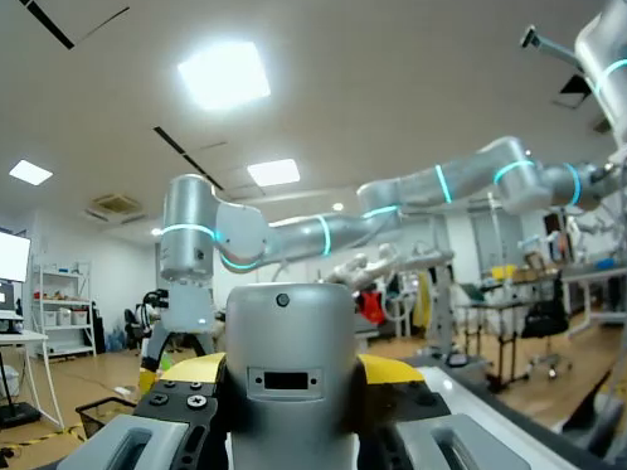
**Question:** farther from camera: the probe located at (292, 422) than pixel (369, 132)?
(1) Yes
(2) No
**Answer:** (2)

